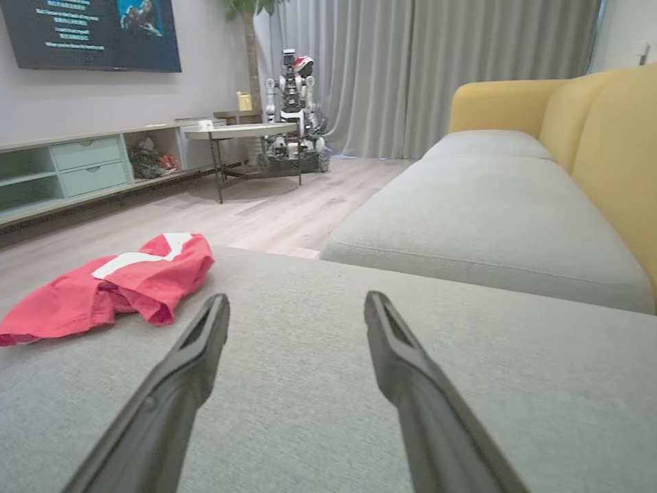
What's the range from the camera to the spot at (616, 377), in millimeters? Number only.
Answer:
276
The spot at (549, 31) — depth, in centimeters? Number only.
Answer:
301
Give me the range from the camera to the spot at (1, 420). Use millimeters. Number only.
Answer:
241
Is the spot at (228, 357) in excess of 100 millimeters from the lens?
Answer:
yes
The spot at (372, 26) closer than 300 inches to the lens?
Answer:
yes
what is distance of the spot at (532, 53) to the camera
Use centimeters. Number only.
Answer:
310
